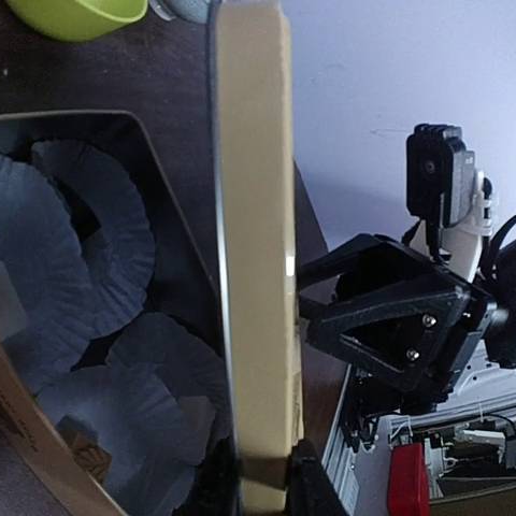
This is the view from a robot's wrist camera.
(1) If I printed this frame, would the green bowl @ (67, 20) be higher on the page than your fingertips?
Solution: yes
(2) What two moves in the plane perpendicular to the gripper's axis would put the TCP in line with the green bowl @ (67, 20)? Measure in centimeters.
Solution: 10.9 left / 15.0 up
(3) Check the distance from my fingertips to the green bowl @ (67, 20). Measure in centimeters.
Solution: 22.6
